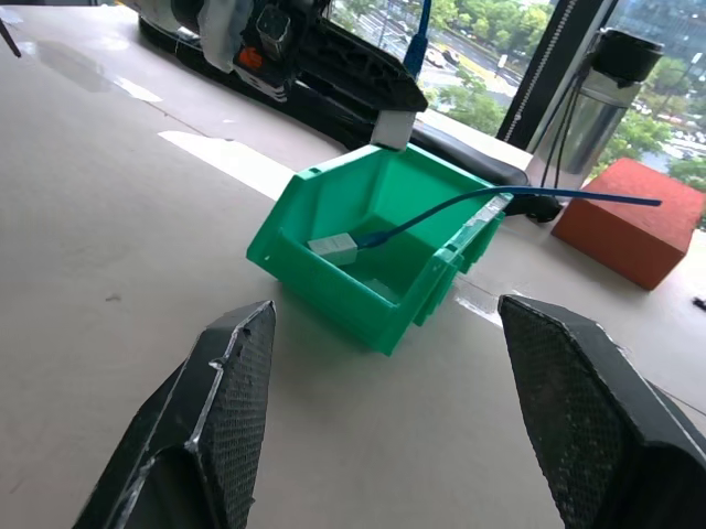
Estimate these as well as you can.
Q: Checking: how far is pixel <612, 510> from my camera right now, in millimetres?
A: 62
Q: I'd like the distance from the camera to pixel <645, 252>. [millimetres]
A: 451
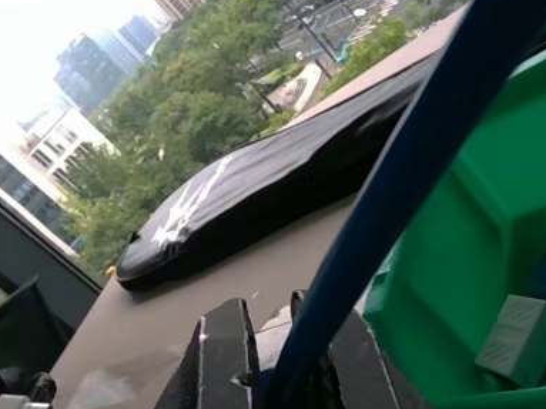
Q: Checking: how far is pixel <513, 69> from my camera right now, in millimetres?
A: 49
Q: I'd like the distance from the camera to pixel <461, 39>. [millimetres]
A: 49
